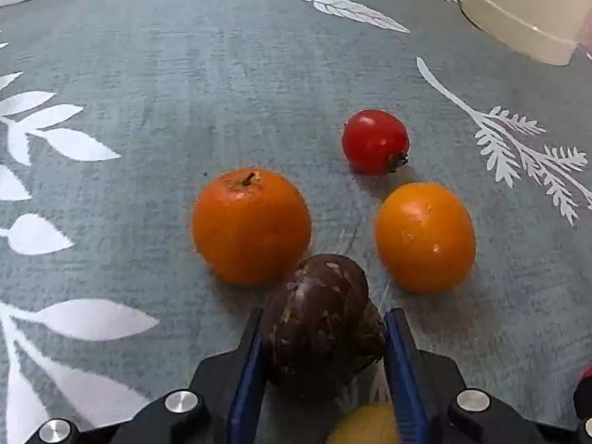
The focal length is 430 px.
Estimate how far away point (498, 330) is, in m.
0.151
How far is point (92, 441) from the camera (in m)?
0.070
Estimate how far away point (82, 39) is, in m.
0.220
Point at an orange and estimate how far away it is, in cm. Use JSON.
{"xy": [252, 225], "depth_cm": 12.8}
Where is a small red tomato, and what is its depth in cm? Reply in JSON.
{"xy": [376, 140], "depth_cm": 17.8}
